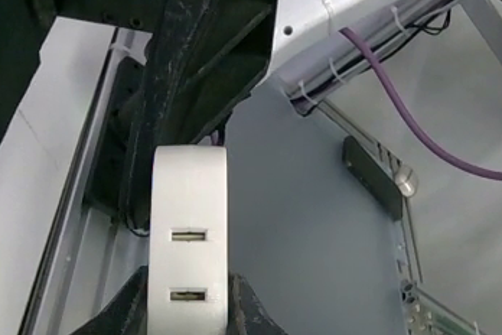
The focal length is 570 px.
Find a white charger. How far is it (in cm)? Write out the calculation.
Location: (189, 192)
Edges: (147, 286), (226, 287)
Size in pixels = √((226 − 147)² + (287 − 286)²) = 79 px
Actual size ≈ 1.6 cm
Distance = focal length × actual size ÷ size in pixels = 570 × 1.6 ÷ 79 = 11.5 cm
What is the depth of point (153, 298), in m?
0.112
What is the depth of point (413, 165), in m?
1.088
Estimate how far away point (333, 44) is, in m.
0.789
